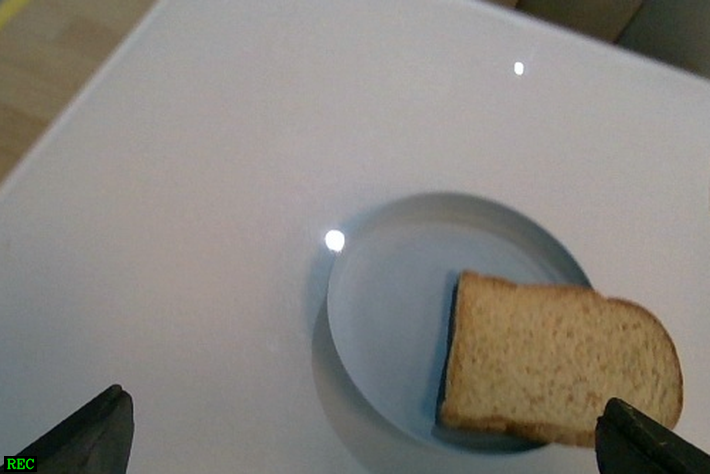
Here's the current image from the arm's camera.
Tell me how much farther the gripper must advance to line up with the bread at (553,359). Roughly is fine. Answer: About 8 in along the axis.
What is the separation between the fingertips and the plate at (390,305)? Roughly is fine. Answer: Something like 12 in.
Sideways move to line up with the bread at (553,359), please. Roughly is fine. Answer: For the bread at (553,359): 6 in to the right.
